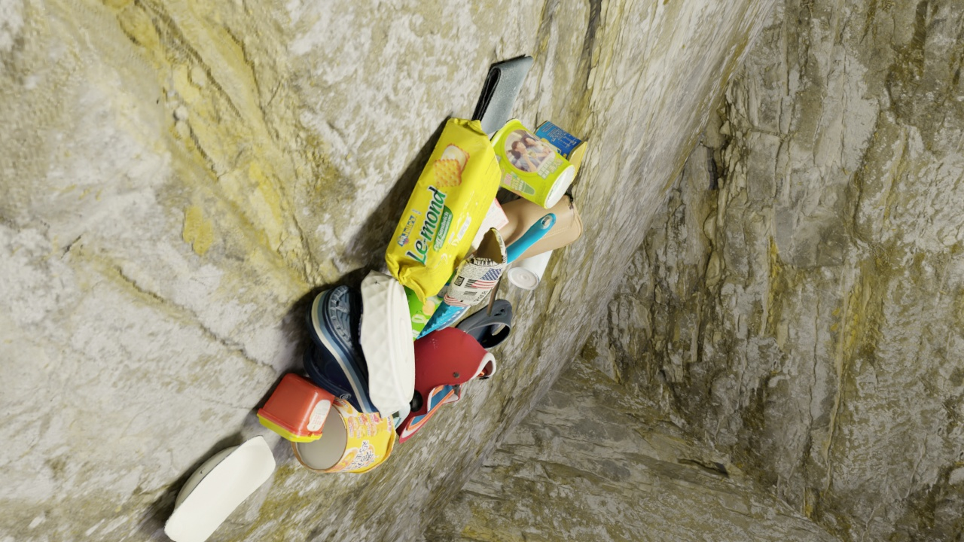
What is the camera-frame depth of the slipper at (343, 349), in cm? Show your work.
Edge pixels: (340, 285), (361, 412)
True span parallel to the image plane ≈ 17.8 cm
Span in the image = sqrt((361 - 340)^2 + (412 - 285)^2) = 129 px
Focal length ≈ 690 px
Depth = focal length * true span / span in the image = 690 * 17.8 / 129 = 95.2 cm
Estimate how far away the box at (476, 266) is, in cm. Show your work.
Edge pixels: (500, 233), (444, 302)
True span parallel to the image plane ≈ 13.3 cm
Span in the image = sqrt((500 - 444)^2 + (302 - 233)^2) = 89 px
Depth = focal length * true span / span in the image = 690 * 13.3 / 89 = 103.1 cm
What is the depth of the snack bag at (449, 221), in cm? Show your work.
Edge pixels: (480, 123), (401, 284)
True span parallel to the image plane ≈ 24.6 cm
Span in the image = sqrt((480 - 401)^2 + (284 - 123)^2) = 179 px
Depth = focal length * true span / span in the image = 690 * 24.6 / 179 = 94.8 cm
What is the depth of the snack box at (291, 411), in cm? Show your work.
Edge pixels: (264, 403), (321, 436)
True span parallel to the image plane ≈ 9.1 cm
Span in the image = sqrt((321 - 264)^2 + (436 - 403)^2) = 66 px
Depth = focal length * true span / span in the image = 690 * 9.1 / 66 = 95.1 cm
